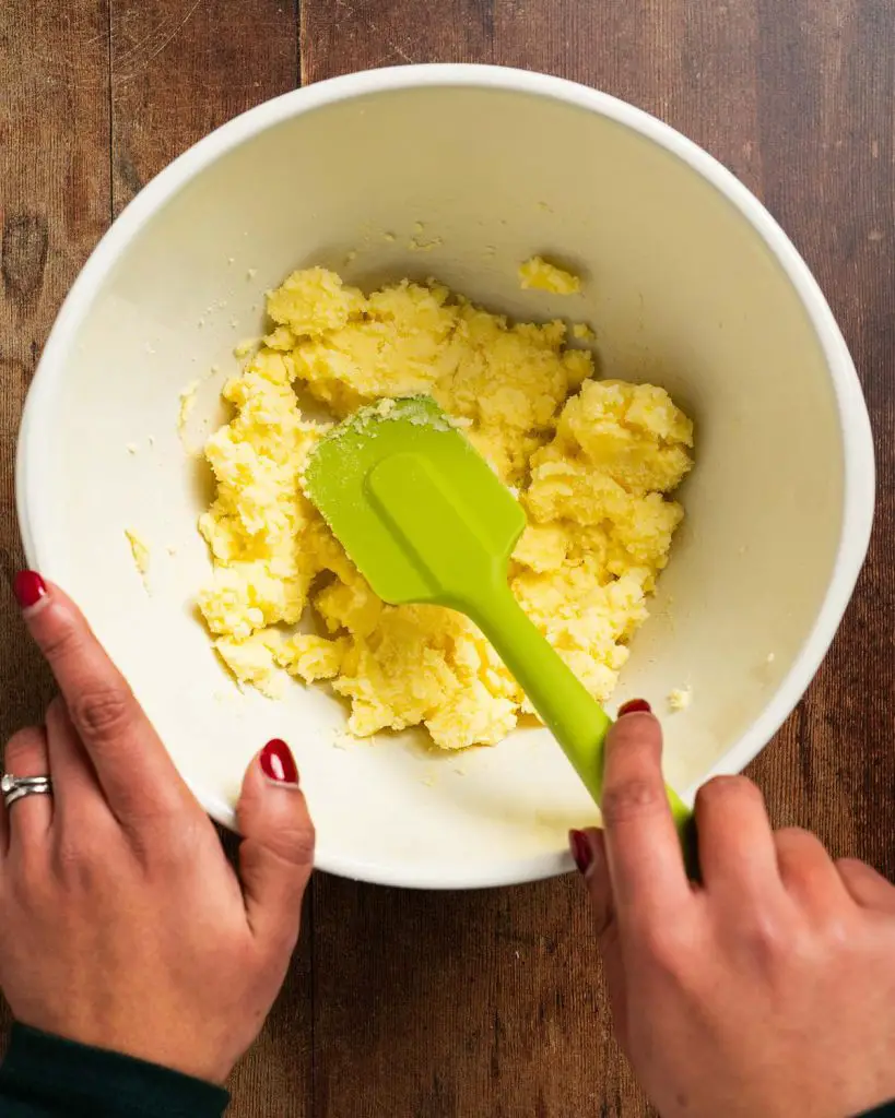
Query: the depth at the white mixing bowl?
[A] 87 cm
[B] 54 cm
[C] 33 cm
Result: B
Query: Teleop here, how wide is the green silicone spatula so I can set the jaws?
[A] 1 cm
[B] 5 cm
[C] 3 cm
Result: B
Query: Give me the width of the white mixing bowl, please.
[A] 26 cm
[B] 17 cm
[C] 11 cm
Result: A
